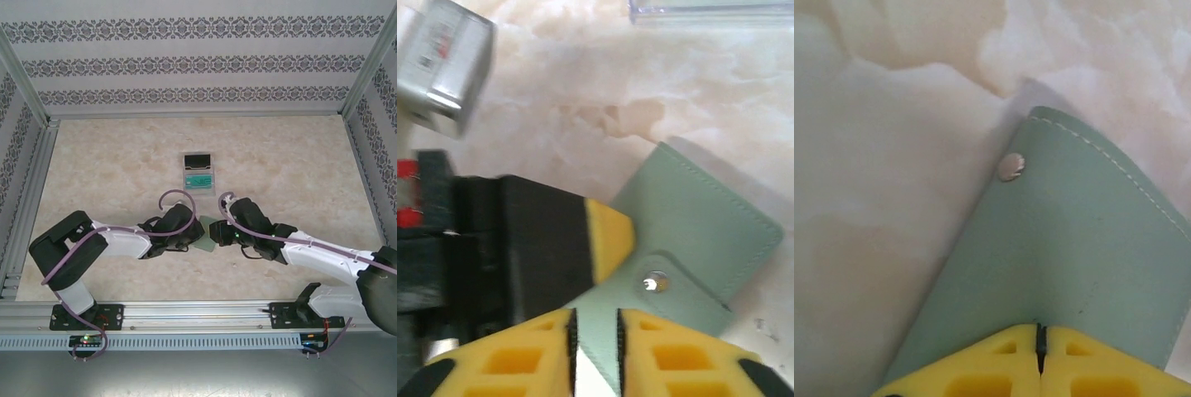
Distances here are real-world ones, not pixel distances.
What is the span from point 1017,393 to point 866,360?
0.120ft

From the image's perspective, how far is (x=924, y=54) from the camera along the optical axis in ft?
0.29

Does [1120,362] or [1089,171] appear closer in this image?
[1120,362]

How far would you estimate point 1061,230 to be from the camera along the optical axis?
0.10 meters

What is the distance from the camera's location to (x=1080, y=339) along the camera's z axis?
82 mm

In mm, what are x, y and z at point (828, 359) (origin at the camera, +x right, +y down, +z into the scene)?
(-30, 30, 84)

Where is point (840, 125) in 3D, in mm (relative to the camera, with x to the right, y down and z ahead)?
(-27, -13, 80)

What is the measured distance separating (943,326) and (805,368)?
0.03 metres

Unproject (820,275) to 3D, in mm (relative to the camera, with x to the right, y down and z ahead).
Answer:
(-30, 14, 81)

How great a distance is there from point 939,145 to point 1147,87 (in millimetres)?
75

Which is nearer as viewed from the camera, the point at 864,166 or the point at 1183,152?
the point at 864,166

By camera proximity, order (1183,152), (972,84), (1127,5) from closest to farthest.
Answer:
(972,84) → (1127,5) → (1183,152)

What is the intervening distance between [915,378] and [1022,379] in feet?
0.06

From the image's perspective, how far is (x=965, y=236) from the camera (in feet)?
0.31

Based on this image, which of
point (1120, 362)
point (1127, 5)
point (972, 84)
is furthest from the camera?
point (1127, 5)

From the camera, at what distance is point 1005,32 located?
0.10 meters

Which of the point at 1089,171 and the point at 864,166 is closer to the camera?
the point at 864,166

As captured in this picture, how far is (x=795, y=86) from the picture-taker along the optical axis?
0.246 feet

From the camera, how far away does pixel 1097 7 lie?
115 mm

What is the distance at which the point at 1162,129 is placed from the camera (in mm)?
140

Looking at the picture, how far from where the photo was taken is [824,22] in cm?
7.6

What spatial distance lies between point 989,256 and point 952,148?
2.4cm

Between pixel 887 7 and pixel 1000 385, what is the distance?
0.07 meters
